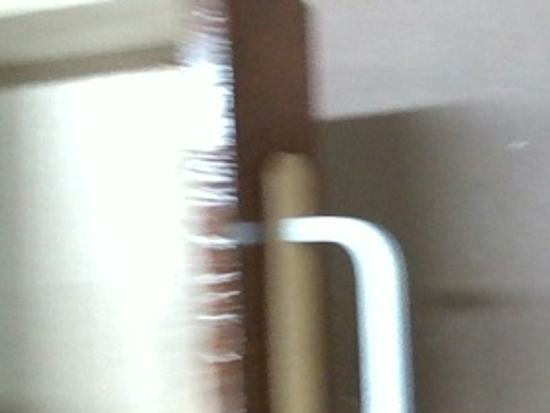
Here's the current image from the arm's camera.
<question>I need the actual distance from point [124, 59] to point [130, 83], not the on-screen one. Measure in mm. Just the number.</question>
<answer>14</answer>
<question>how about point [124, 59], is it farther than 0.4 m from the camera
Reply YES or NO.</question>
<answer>NO</answer>
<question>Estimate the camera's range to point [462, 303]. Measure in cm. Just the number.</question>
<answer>35.7</answer>
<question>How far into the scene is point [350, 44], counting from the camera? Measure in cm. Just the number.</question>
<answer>38.6</answer>
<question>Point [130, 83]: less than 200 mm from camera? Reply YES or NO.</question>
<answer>NO</answer>
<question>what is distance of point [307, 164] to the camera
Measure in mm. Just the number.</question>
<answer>256</answer>
